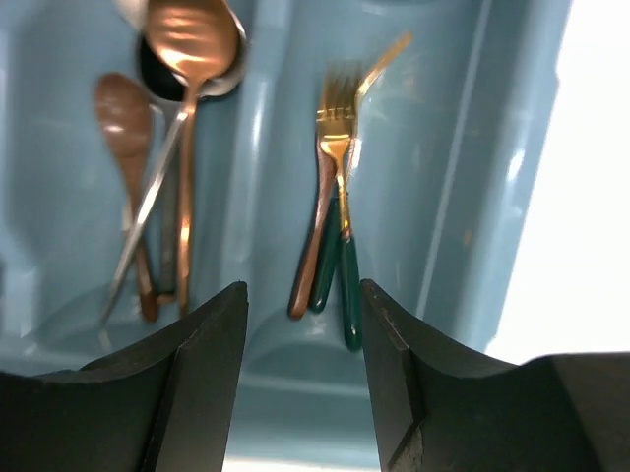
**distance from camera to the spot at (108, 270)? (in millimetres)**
Approximately 256 mm.

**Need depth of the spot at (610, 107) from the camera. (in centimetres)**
Approximately 27.6 cm.

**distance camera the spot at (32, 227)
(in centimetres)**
Approximately 20.8 cm.

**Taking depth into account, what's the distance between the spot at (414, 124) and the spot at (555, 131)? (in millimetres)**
Approximately 114 mm.

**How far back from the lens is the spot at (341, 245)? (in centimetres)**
Approximately 26.2 cm.

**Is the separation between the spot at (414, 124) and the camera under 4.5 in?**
No.

